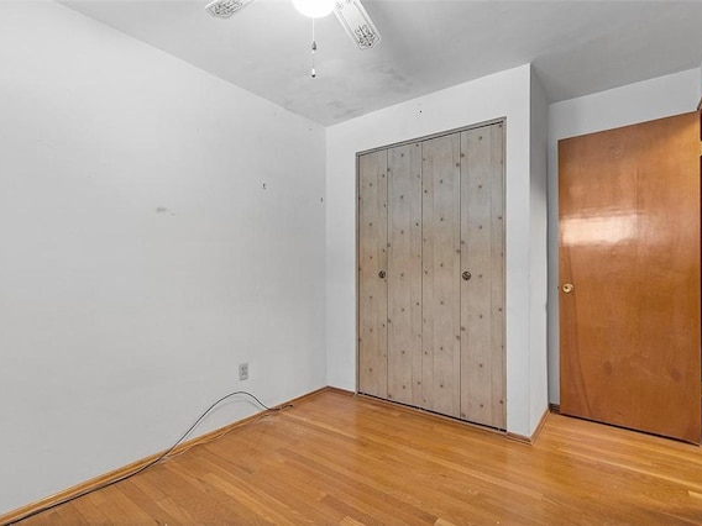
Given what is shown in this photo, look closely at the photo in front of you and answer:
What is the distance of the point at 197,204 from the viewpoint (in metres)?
2.37

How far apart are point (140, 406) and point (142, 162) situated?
1.39 meters

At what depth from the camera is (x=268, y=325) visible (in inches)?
111

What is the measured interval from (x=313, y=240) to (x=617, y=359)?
245cm

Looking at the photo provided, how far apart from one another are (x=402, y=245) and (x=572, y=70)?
1.62 metres

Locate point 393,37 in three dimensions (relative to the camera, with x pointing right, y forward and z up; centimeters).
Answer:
(24, 205, 125)

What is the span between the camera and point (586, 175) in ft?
8.79

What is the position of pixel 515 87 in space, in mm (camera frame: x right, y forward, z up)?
(1066, 2384, 1140)

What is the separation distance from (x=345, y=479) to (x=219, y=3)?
7.41 ft

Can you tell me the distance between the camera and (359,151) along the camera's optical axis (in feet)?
10.4

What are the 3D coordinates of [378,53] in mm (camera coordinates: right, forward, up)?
(165, 2202, 1249)

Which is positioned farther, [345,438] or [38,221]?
[345,438]

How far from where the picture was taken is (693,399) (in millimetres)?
2309

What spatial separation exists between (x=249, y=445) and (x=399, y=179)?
2175 mm

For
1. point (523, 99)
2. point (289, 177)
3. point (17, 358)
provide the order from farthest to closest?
point (289, 177), point (523, 99), point (17, 358)

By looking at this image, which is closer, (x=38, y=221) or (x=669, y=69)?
(x=38, y=221)

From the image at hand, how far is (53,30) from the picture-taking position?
1785mm

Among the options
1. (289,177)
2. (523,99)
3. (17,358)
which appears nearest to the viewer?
(17,358)

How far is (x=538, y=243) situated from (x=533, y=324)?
557 mm

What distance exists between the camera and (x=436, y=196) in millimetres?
2762

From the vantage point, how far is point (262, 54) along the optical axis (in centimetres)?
224

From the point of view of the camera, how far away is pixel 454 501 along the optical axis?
5.72ft

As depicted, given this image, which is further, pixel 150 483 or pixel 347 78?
pixel 347 78
